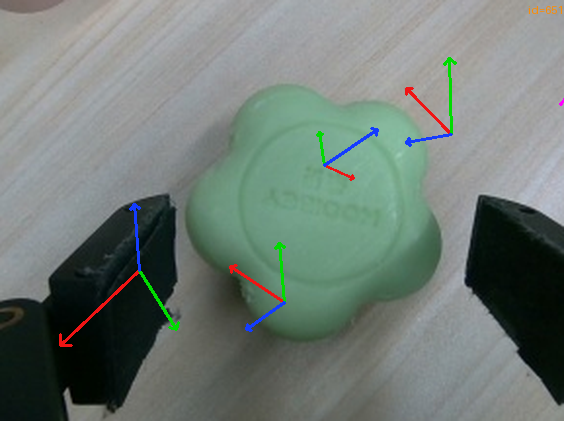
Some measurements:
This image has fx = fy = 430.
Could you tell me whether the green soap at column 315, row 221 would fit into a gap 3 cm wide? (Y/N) N.
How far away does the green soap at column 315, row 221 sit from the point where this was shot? 9.8 cm.
